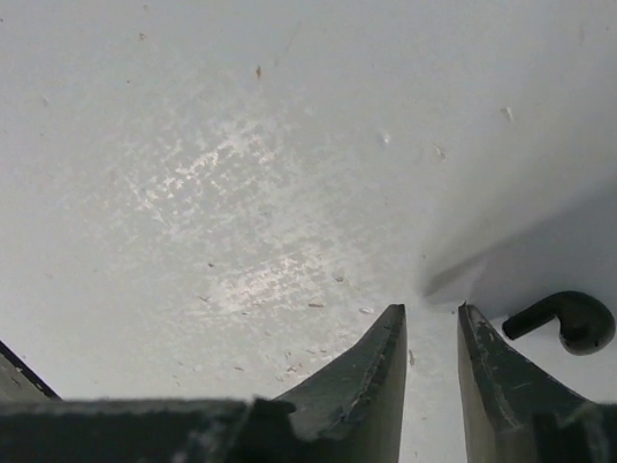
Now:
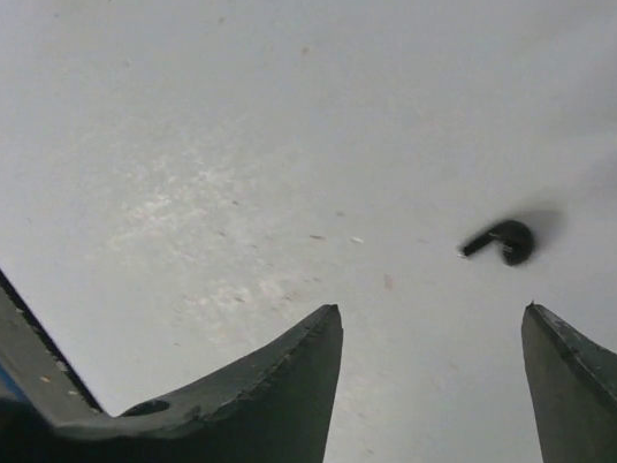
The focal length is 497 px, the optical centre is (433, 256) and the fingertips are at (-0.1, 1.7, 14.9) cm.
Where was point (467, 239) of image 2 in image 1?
[512, 316]
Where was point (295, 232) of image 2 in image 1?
[289, 299]
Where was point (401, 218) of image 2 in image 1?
[420, 286]
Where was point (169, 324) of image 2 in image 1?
[171, 386]
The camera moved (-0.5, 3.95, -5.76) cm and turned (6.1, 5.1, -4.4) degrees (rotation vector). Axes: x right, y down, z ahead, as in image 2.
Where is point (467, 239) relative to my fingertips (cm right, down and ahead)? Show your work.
In image 1: (512, 316)
Lens distortion: small
Corrected for the turn = (512, 316) rotated by (-6.1, -5.1, 4.4) degrees = (461, 374)
Disparity in y = 374 - 239 = 135 px
Pixels from centre = 374 - 256 = 118 px
Depth = (focal length * move down - pixels from centre * move ahead) / disparity = (497 * 3.95 - 118 * (-5.76)) / 135 = (1963.15 - (-679.68)) / 135 = 2642.83 / 135 = 19.6 cm
Right of the camera = (x - centre x) * depth / focal length = (467 - 433) * 19.6 / 497 = 1.3 cm
Down from the camera = (y - centre y) * depth / focal length = (239 - 256) * 19.6 / 497 = -0.7 cm
Offset = (right, down, depth) - fingertips = (1.3, -0.7, 19.6) - (-0.1, 1.7, 14.9) = (1.4, -2.4, 4.7) cm
Is that point where the fingertips would close? no
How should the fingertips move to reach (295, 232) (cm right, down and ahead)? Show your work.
In image 1: (289, 299)
Lens distortion: small
Corrected for the turn = (289, 299) rotated by (-6.1, -5.1, 4.4) degrees = (232, 342)
Disparity in y = 342 - 232 = 110 px
Pixels from centre = 342 - 256 = 86 px
Depth = (focal length * move down - pixels from centre * move ahead) / disparity = (497 * 3.95 - 86 * (-5.76)) / 110 = (1963.15 - (-495.36)) / 110 = 2458.51 / 110 = 22.4 cm
Right of the camera = (x - centre x) * depth / focal length = (295 - 433) * 22.4 / 497 = -6.2 cm
Down from the camera = (y - centre y) * depth / focal length = (232 - 256) * 22.4 / 497 = -1.1 cm
Offset = (right, down, depth) - fingertips = (-6.2, -1.1, 22.4) - (-0.1, 1.7, 14.9) = (-6.1, -2.8, 7.5) cm
Is that point where the fingertips would close? no
